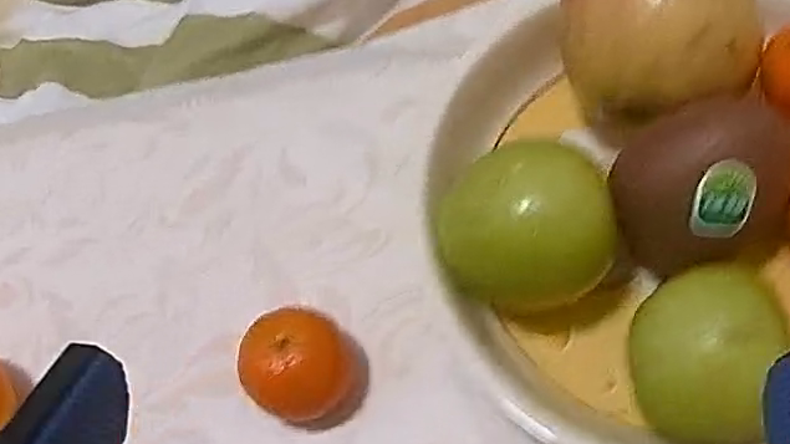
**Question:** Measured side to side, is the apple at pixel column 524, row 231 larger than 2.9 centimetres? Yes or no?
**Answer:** yes

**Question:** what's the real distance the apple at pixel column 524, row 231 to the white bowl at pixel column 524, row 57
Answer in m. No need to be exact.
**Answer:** 0.09 metres

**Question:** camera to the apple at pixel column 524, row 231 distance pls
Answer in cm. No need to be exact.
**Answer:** 21 centimetres

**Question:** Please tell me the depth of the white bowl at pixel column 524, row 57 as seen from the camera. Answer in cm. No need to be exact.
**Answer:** 29 centimetres

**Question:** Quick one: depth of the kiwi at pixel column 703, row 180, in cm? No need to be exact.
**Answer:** 21 centimetres

